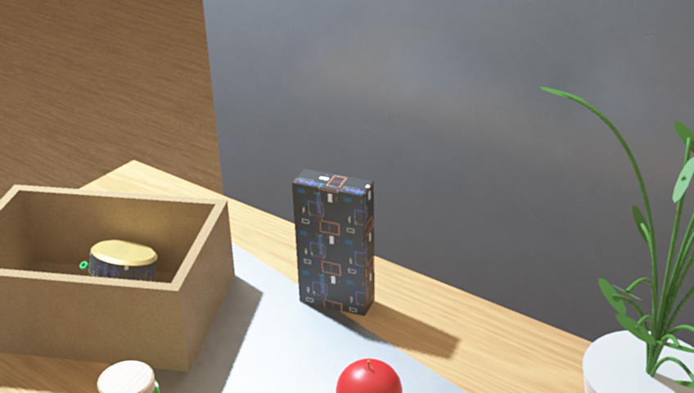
Tell me: the spot at pixel x=254, y=106 or the can near x=123, y=261, which is nearer the camera?
Options: the spot at pixel x=254, y=106 | the can near x=123, y=261

the can near x=123, y=261

Checking: how far is the box near x=335, y=241 from my camera right now?
Options: 2.3 ft | 3.8 ft

3.8 ft

The spot at pixel x=42, y=132 is how far from the camera?
Options: 6.4 ft | 11.8 ft | 3.5 ft | 1.9 ft

11.8 ft

Which is farther away in this picture, the spot at pixel x=65, y=264 or the spot at pixel x=70, y=148?
Options: the spot at pixel x=70, y=148 | the spot at pixel x=65, y=264

the spot at pixel x=70, y=148

The spot at pixel x=642, y=208 is how far from the camera?
Options: 4.1 ft | 9.0 ft

4.1 ft

What's the distance from my viewpoint to the spot at pixel x=129, y=215?
Options: 8.5 ft | 4.1 ft | 17.7 ft

4.1 ft

If I'm looking through this camera, how far away is the spot at pixel x=150, y=88?
Options: 6.2 ft | 12.9 ft

12.9 ft

Based on this photo, what's the distance between the can near x=123, y=261 and the box near x=335, y=241?
Options: 0.5 ft | 0.3 ft | 0.9 ft

0.9 ft

